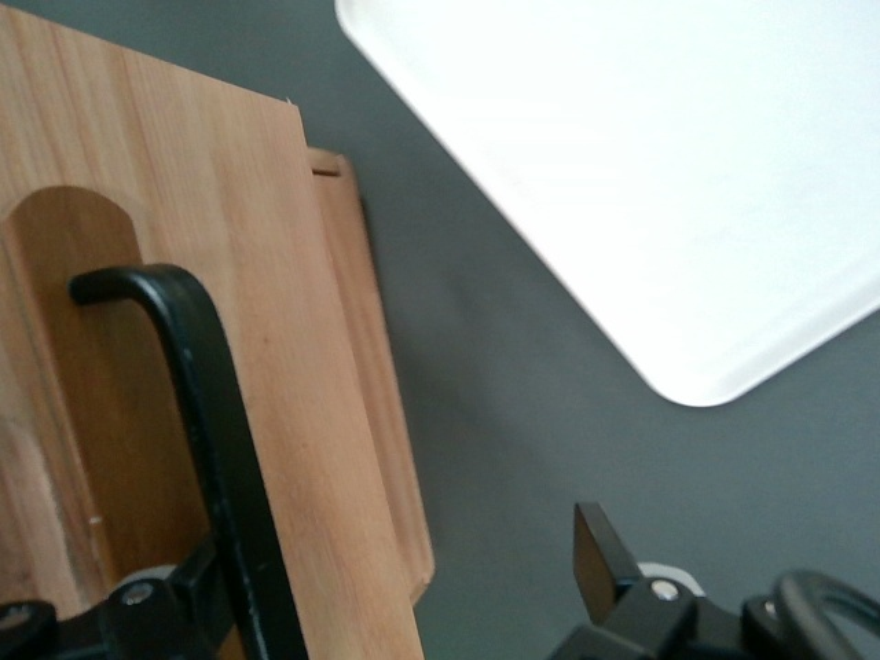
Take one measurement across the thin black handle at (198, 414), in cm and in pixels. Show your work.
Real size ≈ 8.8 cm
Endpoints: (126, 267), (298, 618)
Size in the image = √((298 - 126)² + (618 - 267)²) = 391 px
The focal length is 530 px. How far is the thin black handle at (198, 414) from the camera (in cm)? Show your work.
Depth = focal length × real size / size in the image = 530 × 8.8 / 391 = 11.9 cm
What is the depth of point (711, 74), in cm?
29.6
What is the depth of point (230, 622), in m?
0.118
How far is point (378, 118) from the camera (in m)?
0.380
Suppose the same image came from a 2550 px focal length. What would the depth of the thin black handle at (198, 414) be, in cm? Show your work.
Depth = focal length × real size / size in the image = 2550 × 8.8 / 391 = 57.4 cm
